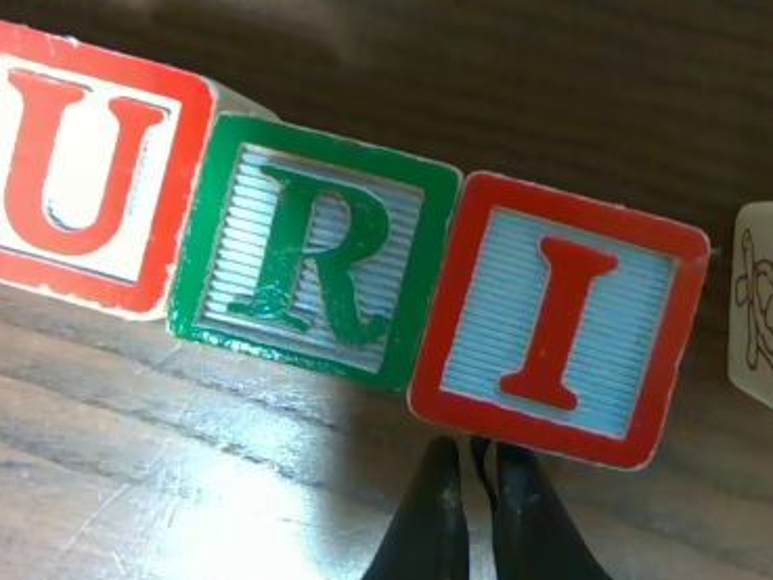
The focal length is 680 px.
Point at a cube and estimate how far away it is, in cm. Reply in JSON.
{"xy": [321, 208], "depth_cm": 8.0}
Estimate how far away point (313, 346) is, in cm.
8.0
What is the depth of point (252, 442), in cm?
11.1
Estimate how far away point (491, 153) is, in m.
0.11
